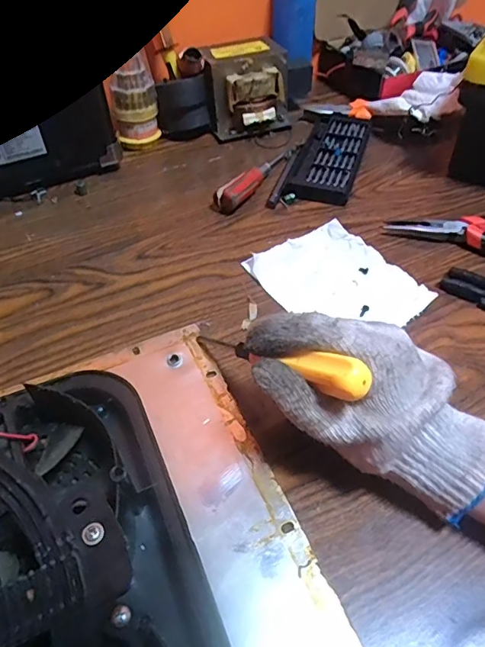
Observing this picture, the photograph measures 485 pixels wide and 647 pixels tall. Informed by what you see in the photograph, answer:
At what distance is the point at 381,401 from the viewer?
0.244m

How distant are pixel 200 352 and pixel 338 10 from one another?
506 mm

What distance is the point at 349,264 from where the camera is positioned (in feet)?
1.354

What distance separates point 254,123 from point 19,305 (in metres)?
0.330

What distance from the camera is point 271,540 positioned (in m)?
0.265

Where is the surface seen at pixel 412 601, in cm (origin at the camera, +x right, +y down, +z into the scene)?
(8.8, 14.4, 24.7)

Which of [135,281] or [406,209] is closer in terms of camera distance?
[135,281]

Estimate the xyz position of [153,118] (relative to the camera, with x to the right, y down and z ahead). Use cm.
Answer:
(-9.7, -22.4, 52.5)

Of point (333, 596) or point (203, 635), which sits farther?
point (333, 596)

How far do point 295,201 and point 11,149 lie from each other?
10.77 inches

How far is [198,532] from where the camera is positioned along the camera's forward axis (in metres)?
0.267

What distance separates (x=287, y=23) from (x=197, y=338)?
0.426m

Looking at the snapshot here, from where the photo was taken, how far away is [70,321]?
0.376 m

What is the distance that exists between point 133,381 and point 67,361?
5.5 centimetres

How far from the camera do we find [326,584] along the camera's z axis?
0.250 m

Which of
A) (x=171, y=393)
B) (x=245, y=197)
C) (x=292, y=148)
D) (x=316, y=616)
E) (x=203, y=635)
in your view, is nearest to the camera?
(x=203, y=635)

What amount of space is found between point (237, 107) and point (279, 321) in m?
0.364

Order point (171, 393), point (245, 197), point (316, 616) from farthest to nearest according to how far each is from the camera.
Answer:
point (245, 197) > point (171, 393) > point (316, 616)

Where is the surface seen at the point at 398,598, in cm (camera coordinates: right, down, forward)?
(8.1, 14.3, 24.8)

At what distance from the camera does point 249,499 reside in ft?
0.922

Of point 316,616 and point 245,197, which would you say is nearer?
point 316,616

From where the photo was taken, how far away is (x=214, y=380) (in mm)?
337

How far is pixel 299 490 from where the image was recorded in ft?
0.940
